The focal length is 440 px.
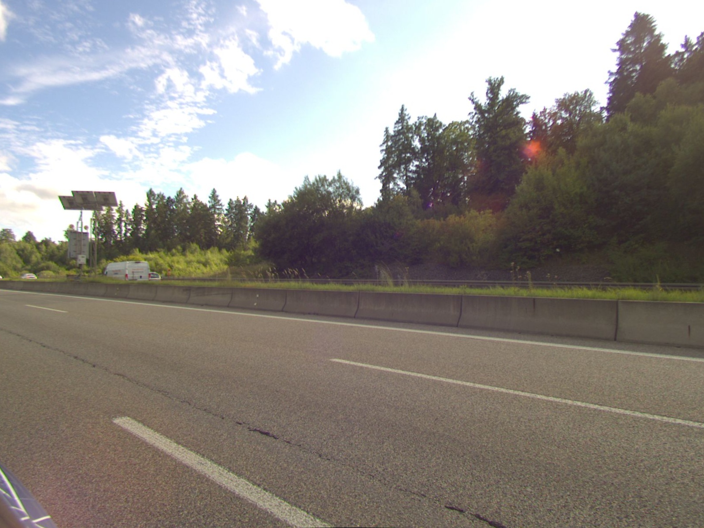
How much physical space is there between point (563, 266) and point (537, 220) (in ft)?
12.6

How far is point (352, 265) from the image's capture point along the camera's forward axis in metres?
45.4

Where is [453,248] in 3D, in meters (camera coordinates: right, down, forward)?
(8.59, -1.27, 37.18)

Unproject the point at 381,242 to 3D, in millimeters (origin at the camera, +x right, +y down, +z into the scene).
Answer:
(2938, -2080, 44014)

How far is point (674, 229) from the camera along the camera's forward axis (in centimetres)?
2900

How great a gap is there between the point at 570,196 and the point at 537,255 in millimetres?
4832

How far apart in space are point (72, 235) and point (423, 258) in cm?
2920

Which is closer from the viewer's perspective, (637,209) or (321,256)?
(637,209)

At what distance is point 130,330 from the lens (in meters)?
11.6

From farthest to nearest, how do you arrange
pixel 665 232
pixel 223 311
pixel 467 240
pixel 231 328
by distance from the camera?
pixel 467 240 → pixel 665 232 → pixel 223 311 → pixel 231 328

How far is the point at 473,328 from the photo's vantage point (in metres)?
10.8

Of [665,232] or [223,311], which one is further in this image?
[665,232]

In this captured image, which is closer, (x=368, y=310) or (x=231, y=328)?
(x=231, y=328)

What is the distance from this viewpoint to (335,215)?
1763 inches

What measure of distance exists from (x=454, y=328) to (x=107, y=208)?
1210 inches

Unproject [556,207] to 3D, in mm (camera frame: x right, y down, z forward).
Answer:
(14888, -3997, 31872)

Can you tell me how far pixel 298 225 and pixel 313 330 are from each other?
36.0 metres

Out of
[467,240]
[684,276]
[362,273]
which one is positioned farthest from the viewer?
[362,273]

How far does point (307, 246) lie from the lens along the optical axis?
164 ft

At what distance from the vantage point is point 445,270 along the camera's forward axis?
38.4m

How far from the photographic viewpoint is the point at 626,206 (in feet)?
97.6

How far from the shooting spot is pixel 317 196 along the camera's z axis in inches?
1898

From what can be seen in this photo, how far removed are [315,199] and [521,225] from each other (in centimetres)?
2244
